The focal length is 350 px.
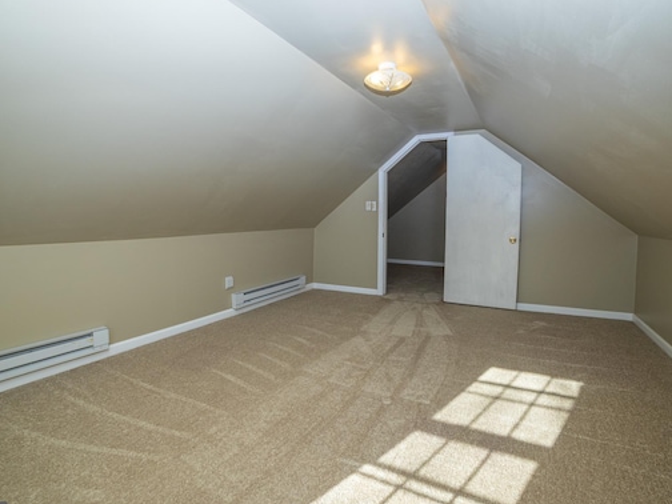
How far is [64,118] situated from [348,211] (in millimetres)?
3569

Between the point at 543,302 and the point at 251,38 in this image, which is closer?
the point at 251,38

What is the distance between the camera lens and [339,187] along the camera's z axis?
14.9 feet

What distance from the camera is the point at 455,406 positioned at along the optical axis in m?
2.10

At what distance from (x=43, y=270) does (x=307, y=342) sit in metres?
2.00

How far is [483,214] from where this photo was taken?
4177 mm

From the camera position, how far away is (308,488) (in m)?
1.46

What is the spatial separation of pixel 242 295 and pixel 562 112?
3.31 metres

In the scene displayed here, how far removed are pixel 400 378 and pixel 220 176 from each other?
2099 mm

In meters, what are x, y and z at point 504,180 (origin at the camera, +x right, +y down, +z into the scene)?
(1.95, -0.83, 4.03)

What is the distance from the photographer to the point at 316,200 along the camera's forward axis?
176 inches

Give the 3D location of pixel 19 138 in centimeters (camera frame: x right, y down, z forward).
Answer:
(-152, -55, 171)

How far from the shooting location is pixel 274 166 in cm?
321

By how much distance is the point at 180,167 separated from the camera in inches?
100

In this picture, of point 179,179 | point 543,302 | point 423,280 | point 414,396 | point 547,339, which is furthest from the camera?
point 423,280

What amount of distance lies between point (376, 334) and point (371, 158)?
7.08ft

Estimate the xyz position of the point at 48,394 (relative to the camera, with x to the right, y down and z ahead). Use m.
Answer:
(-1.78, 0.88, 2.23)

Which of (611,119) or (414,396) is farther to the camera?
(414,396)

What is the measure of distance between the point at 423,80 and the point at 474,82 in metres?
0.40

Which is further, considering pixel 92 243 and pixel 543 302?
pixel 543 302

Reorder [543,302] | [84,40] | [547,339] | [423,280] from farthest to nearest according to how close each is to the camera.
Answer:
[423,280]
[543,302]
[547,339]
[84,40]

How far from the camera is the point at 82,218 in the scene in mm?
2416

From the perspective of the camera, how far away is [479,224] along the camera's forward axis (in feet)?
13.8
